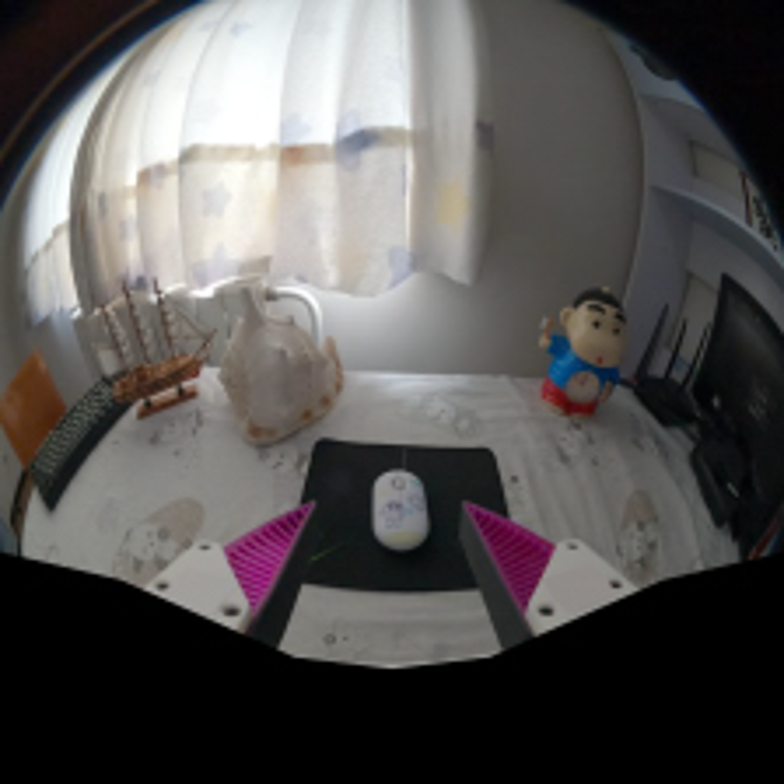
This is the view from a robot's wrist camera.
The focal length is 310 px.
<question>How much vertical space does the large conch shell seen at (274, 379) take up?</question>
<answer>~5.6 inches</answer>
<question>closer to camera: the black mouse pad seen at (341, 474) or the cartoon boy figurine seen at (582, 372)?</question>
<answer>The black mouse pad</answer>
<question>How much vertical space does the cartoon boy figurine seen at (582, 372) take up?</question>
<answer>~8.4 inches</answer>
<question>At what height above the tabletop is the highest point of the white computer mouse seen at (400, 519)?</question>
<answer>~1.1 inches</answer>
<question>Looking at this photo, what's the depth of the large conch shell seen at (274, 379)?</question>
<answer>~14.4 inches</answer>
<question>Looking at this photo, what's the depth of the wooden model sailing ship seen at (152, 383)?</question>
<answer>~15.1 inches</answer>
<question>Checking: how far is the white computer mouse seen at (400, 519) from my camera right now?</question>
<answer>~11.7 inches</answer>
